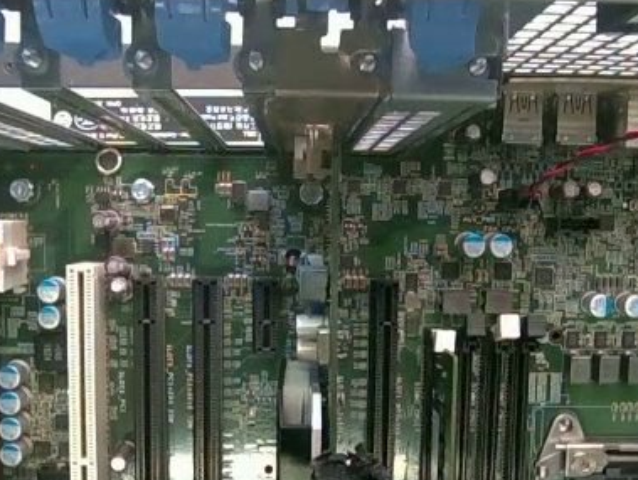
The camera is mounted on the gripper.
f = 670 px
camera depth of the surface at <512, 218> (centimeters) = 23.4
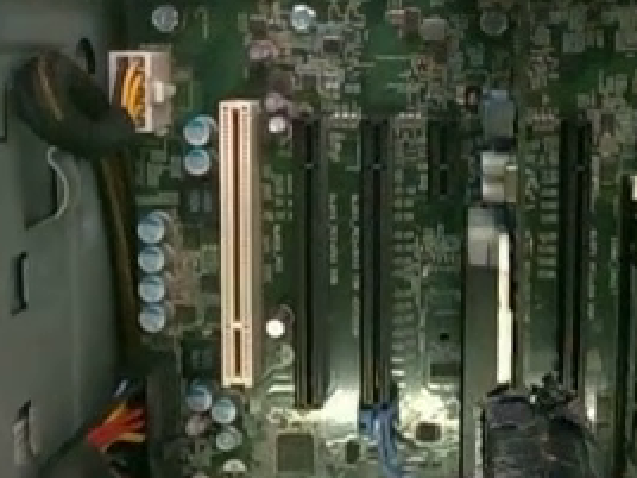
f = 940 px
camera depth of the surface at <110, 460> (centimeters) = 28.5
